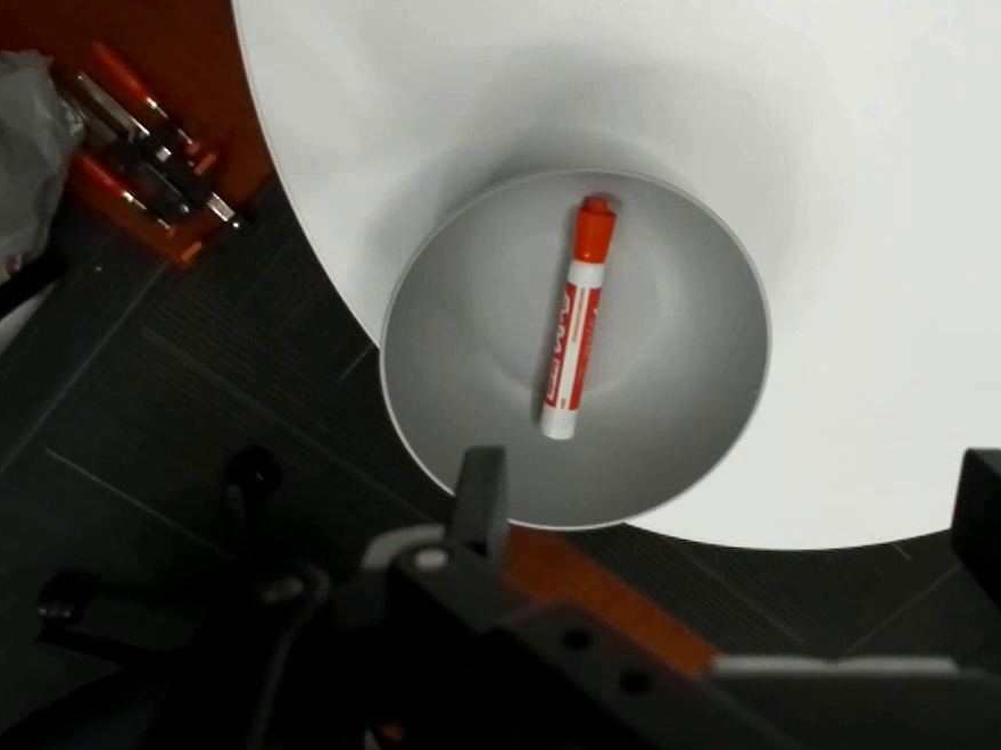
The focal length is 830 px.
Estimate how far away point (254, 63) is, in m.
0.352
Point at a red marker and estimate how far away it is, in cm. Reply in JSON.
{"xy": [593, 218], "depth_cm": 37.7}
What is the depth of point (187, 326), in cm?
115.3
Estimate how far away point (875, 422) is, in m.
0.476
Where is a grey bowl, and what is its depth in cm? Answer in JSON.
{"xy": [679, 351], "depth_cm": 42.0}
